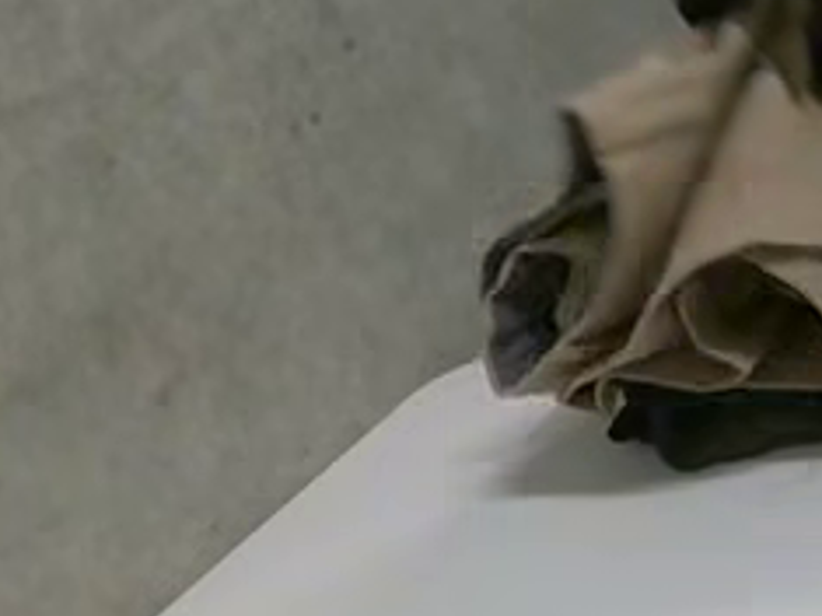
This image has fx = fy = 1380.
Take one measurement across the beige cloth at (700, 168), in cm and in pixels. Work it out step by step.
Real span ≈ 16.6 cm
Endpoints: (694, 40), (711, 389)
Apparent span = √((711 - 694)² + (389 - 40)²) = 349 px
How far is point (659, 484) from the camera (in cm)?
65.8
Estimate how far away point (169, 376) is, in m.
0.860
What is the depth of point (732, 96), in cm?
61.8
